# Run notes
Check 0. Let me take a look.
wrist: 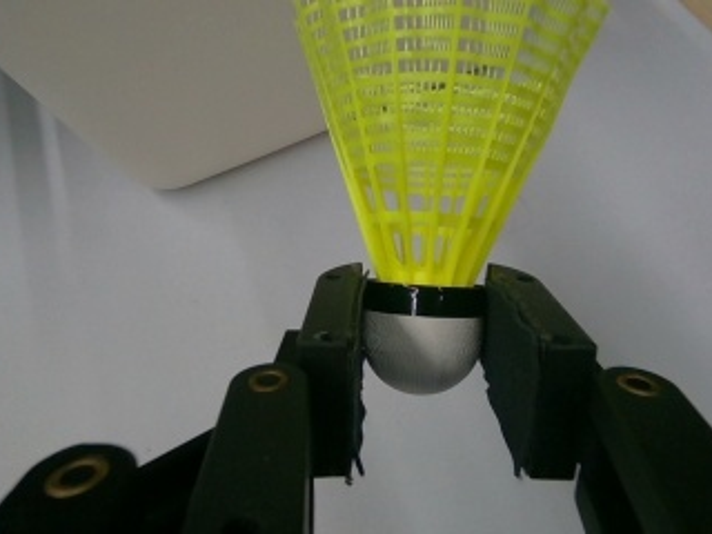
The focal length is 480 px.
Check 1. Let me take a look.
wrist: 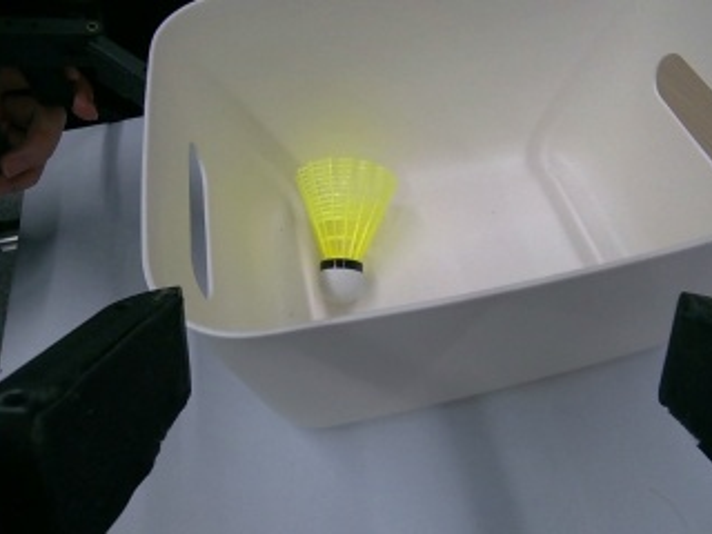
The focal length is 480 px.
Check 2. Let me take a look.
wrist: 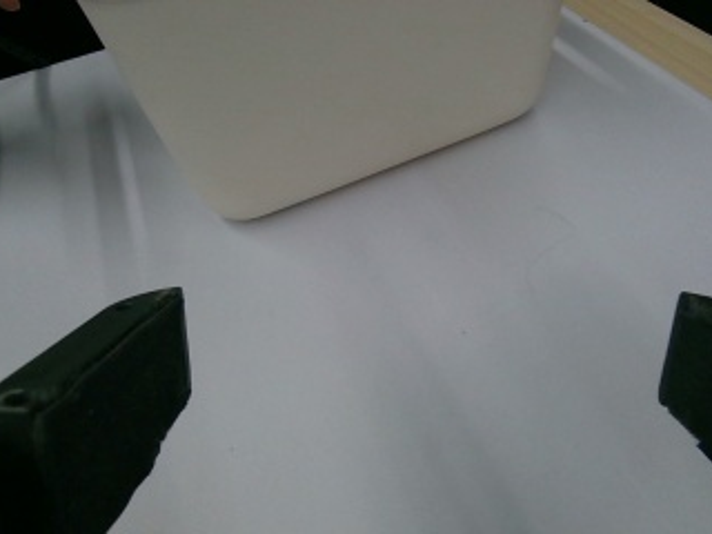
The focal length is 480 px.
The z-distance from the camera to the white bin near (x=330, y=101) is 25.3 cm.
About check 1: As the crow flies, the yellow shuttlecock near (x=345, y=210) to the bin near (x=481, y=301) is 15.9 cm.
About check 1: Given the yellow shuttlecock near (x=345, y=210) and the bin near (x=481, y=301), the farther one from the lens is the yellow shuttlecock.
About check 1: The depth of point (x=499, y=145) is 34.7 cm.
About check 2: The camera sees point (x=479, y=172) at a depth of 31.0 cm.
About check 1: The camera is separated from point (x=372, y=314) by 13.7 cm.
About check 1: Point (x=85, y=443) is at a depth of 6.2 cm.
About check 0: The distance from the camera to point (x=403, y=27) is 7.0 cm.
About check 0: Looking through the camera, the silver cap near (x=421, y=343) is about 8.6 cm away.
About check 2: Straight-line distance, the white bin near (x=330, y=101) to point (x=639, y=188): 19.3 cm.
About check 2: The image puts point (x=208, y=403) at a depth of 24.1 cm.
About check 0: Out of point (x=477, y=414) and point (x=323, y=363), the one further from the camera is point (x=477, y=414).
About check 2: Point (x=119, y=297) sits 28.8 cm from the camera.
